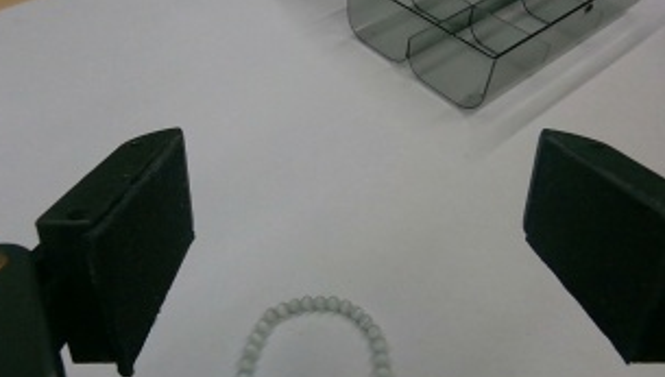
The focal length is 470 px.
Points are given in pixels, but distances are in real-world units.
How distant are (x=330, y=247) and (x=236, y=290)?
0.162ft

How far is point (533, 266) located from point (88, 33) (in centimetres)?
34.3

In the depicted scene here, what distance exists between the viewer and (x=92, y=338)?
2.94 inches

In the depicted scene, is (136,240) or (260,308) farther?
(260,308)

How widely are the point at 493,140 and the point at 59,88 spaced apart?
282mm

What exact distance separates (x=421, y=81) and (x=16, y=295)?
282 mm

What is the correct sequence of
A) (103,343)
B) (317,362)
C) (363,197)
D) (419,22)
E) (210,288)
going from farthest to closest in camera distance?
(419,22) > (363,197) > (210,288) > (317,362) > (103,343)

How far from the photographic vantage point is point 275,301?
217mm

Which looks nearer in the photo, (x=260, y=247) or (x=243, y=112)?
(x=260, y=247)

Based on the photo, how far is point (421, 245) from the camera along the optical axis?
0.235 meters

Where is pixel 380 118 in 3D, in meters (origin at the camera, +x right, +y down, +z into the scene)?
(0.029, -0.043, 0.291)

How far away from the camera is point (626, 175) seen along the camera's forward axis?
0.277ft

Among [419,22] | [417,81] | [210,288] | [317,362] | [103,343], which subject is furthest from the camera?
[417,81]

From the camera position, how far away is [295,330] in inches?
8.18

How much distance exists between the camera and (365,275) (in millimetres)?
224

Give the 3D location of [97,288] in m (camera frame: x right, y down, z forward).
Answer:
(-0.036, 0.015, 0.071)

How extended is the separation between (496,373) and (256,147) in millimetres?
171

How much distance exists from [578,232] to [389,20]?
0.795 feet

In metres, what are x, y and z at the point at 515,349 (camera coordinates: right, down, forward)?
(0.078, 0.068, 0.202)

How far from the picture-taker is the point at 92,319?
0.240ft

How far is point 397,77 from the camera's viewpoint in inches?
12.41

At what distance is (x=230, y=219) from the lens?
0.803 ft

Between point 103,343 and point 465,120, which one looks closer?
point 103,343
